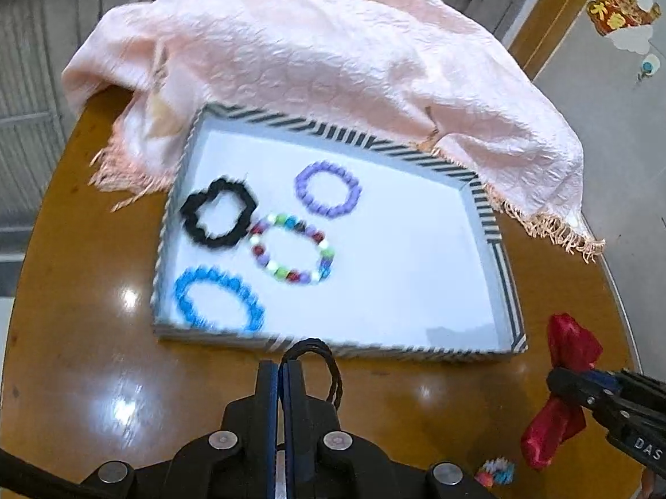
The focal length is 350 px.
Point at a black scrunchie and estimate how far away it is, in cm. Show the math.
Location: (194, 201)
Edge pixels: (187, 233), (253, 196)
Span in pixels = √((253 − 187)² + (233 − 196)²) = 76 px
True span ≈ 6.3 cm
Distance = focal length × true span ÷ span in pixels = 350 × 6.3 ÷ 76 = 29.0 cm
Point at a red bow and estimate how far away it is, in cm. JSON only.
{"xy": [576, 349], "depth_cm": 17.3}
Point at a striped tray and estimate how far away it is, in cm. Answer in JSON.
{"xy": [420, 281], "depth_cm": 31.8}
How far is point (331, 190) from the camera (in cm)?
34.0
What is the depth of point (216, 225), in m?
0.290
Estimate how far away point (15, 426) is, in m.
0.183
